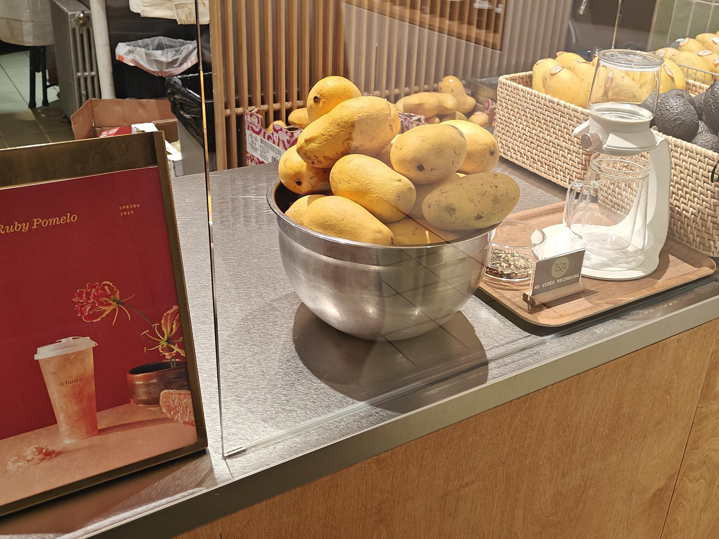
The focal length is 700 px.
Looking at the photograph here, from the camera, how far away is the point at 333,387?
0.74m

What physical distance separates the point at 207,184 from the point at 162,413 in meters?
0.20

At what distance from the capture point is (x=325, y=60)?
0.72 m

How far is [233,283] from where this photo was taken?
918mm

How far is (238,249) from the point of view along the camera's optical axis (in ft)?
3.29

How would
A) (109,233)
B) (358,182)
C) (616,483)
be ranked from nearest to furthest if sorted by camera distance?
(109,233) < (358,182) < (616,483)

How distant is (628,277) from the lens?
0.96 meters

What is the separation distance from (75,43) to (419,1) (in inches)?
168

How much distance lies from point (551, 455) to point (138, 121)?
113 inches

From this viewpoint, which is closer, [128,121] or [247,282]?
[247,282]

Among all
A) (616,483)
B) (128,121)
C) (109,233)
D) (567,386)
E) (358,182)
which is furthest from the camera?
(128,121)

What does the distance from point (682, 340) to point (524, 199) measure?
1.07 ft

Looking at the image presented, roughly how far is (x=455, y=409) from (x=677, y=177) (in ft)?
1.74

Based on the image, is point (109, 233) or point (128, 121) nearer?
point (109, 233)

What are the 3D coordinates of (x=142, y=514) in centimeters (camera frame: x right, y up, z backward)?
(-18, -20, -58)

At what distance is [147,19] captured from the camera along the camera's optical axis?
4254mm

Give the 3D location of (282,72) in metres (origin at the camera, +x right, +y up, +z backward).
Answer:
(-0.11, 0.29, -1.02)

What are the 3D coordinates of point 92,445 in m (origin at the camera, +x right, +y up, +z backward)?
(-0.22, -0.15, -0.60)

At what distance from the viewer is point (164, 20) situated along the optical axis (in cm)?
436

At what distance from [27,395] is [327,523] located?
0.32 m

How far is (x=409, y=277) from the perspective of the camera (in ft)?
2.31

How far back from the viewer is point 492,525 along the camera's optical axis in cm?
89

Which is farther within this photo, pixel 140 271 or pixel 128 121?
pixel 128 121
